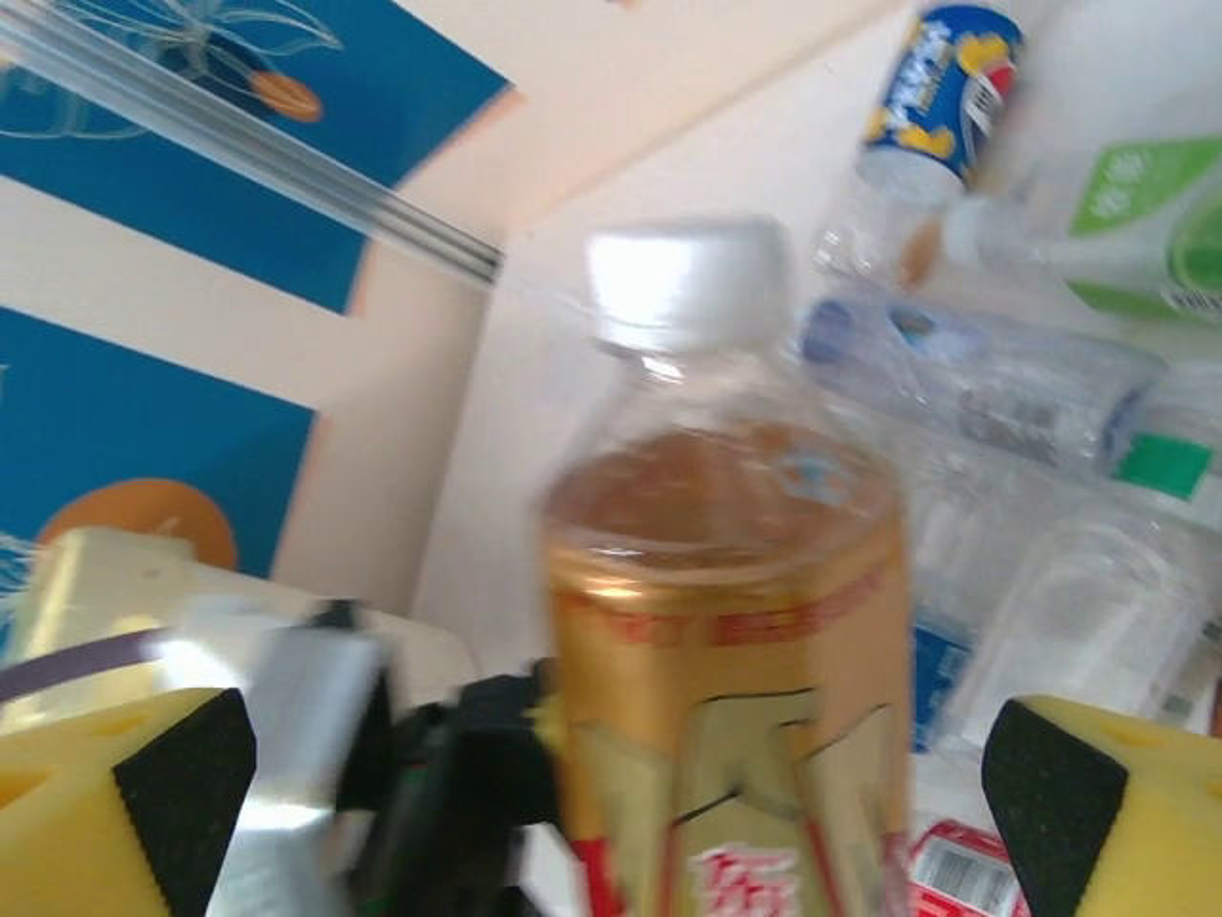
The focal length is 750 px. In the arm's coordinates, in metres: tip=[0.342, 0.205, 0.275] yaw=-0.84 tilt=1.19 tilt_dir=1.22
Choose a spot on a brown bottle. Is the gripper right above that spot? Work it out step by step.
Brown bottle: pixel (728, 581)
Spot straight below the gripper: (813, 755)
Gap right in the picture: about 0.005 m, ignoring height (the point only appears left of the landing spot because of the viewpoint)
Gap up in the picture: about 0.022 m
Picture right, in the arm's axes = (cos(yaw), sin(yaw)) = (cos(-0.84), sin(-0.84)) = (0.667, -0.745)
Picture up, in the arm's axes = (-sin(yaw), cos(yaw)) = (0.745, 0.667)
Move = gap right * picture right + gap up * picture up = 0.005 * (0.667, -0.745) + 0.022 * (0.745, 0.667) = (0.020, 0.011) m
Goal = tip + move = (0.342, 0.205) + (0.020, 0.011) = (0.362, 0.216) m
Distance to move = sqrt(0.020^2 + 0.011^2) = 0.023 m
Lined up (within 0.02 m)? 0.023 >= 0.02, so no
